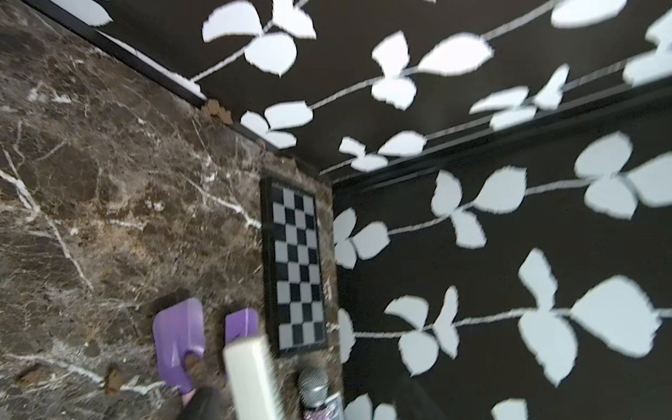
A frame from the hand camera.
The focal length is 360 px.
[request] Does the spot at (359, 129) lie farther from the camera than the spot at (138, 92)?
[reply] Yep.
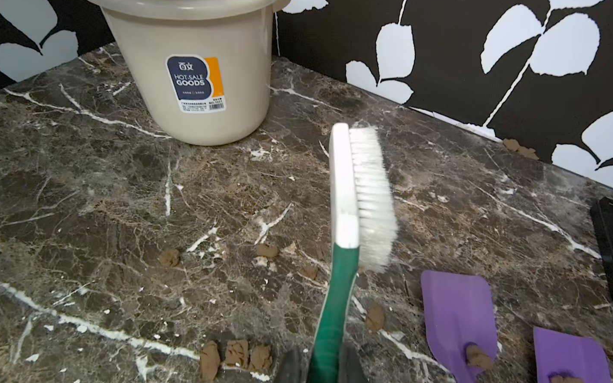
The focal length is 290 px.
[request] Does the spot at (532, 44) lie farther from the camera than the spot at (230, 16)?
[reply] Yep.
